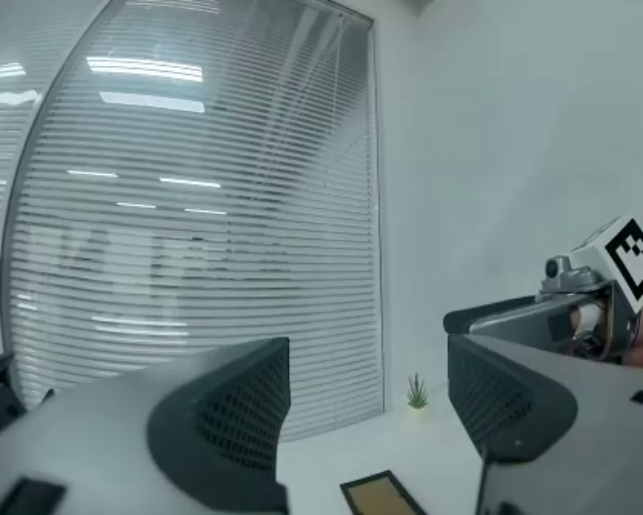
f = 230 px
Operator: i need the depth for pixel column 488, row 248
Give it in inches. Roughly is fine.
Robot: Roughly 24in from the viewpoint.
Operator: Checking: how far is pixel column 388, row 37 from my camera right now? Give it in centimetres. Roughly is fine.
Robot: It's 80cm away.
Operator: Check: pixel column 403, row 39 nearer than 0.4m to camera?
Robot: No
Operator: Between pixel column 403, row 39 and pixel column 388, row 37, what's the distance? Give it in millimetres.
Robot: Best guess: 125mm.
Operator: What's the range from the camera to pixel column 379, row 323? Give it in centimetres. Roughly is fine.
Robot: Estimated at 72cm.
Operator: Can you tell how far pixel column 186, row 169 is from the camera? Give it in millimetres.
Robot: 570mm from the camera.
